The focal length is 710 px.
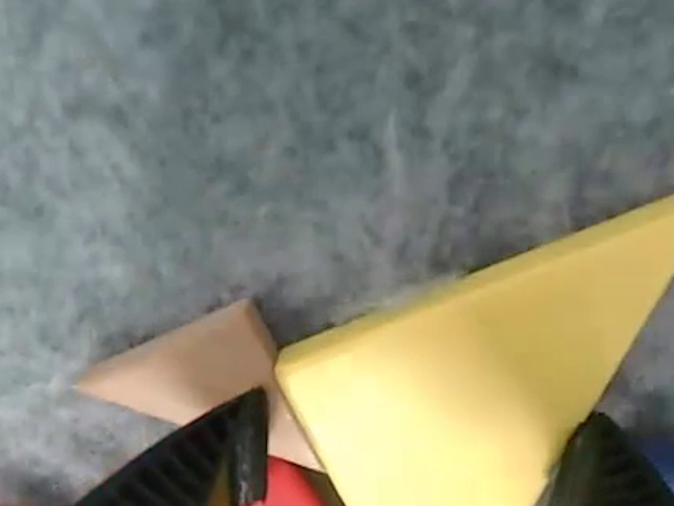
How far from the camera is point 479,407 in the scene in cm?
11.0

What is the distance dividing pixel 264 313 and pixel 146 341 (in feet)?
0.072

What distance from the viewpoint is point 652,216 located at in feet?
0.345

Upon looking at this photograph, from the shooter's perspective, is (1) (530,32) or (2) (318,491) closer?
(1) (530,32)

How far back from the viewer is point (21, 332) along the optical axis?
0.411 ft

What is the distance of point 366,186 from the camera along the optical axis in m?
0.113

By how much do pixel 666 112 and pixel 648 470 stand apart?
5.1cm

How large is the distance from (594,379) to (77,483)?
0.313 feet

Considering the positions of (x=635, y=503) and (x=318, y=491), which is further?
(x=318, y=491)

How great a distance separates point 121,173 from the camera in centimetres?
11.6

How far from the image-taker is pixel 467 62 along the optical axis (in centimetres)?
10.7

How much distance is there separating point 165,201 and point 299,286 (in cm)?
2.6

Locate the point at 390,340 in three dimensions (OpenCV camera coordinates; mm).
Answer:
(8, 13, 107)

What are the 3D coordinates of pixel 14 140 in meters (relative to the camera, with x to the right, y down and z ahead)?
(-0.053, -0.018, 0.115)

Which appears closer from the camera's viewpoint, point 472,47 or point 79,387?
point 472,47

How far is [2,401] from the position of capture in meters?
0.130

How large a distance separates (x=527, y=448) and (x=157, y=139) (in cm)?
7.6

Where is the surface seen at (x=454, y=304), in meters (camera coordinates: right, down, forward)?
(0.017, 0.008, 0.105)

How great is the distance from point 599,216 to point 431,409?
0.128 feet

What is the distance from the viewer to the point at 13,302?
124mm

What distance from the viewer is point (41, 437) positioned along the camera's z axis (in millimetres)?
132
